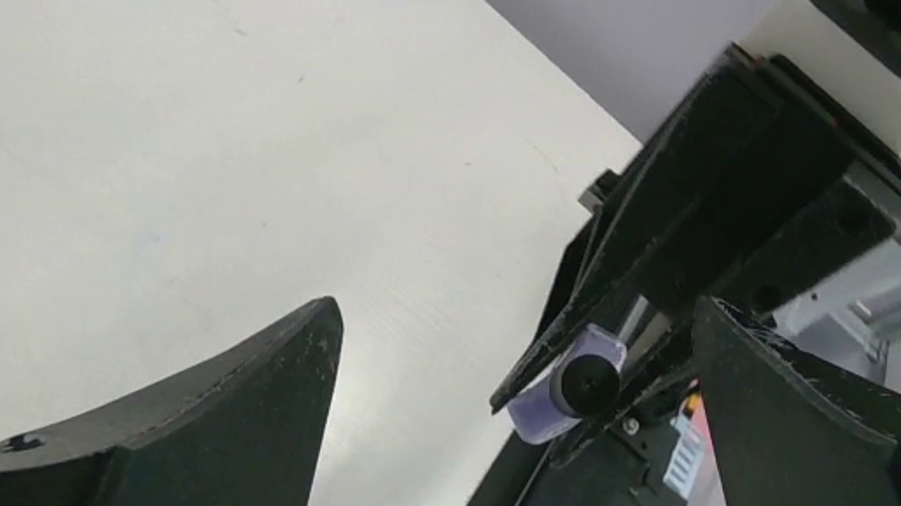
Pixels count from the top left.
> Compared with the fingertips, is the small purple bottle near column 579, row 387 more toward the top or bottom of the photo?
bottom
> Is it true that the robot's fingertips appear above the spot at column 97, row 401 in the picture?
yes
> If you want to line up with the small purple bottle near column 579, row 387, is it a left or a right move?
right
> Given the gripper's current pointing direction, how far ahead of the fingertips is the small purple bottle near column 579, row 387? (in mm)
7 mm
